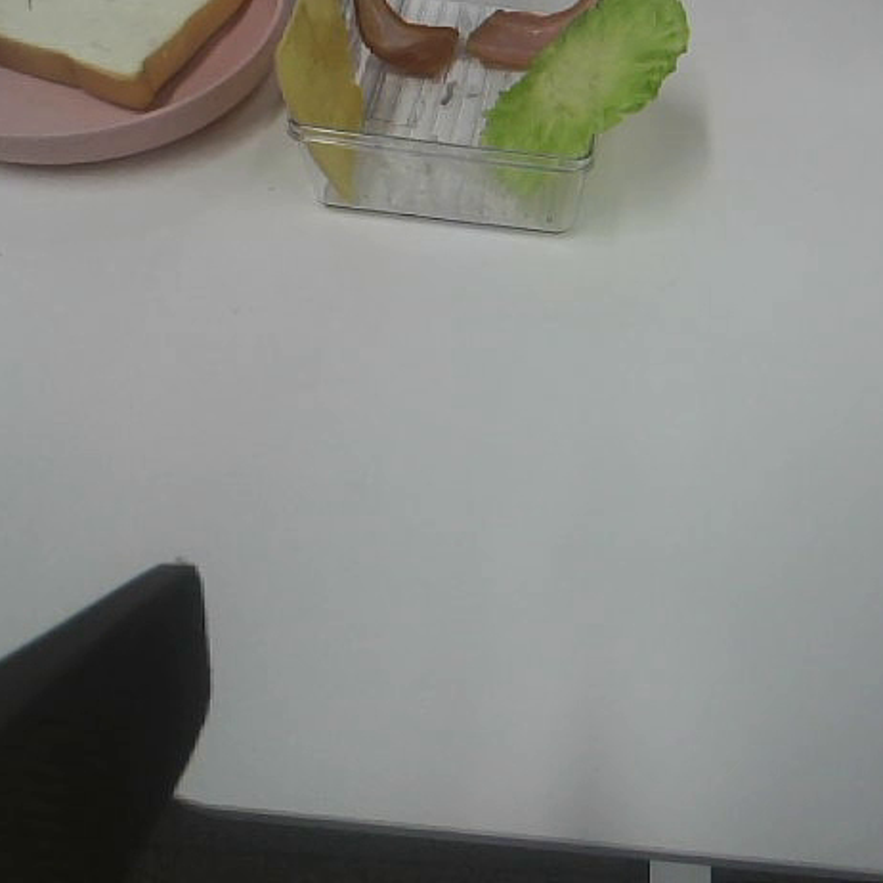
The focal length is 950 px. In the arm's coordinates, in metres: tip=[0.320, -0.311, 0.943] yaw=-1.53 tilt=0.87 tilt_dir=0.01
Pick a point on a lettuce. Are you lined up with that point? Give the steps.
Lettuce: pixel (604, 69)
Where the gripper would land if lowered vertically: (534, 807)
Offset right in the picture ~ 0.026 m
Offset up in the picture ~ 0.299 m
Picture right, in the arm's axes = (cos(yaw), sin(yaw)) = (cos(-1.53), sin(-1.53)) = (0.041, -0.999)
Picture up, in the arm's axes = (-sin(yaw), cos(yaw)) = (0.999, 0.041)
Move = offset right * picture right + offset up * picture up = 0.026 * (0.041, -0.999) + 0.299 * (0.999, 0.041) = (0.300, -0.014) m
Goal = tip + move = (0.320, -0.311) + (0.300, -0.014) = (0.620, -0.325) m
Distance to move = sqrt(0.300**2 + (-0.014)**2) = 0.300 m
Lined up (within 0.02 m)? 0.300 >= 0.02, so no
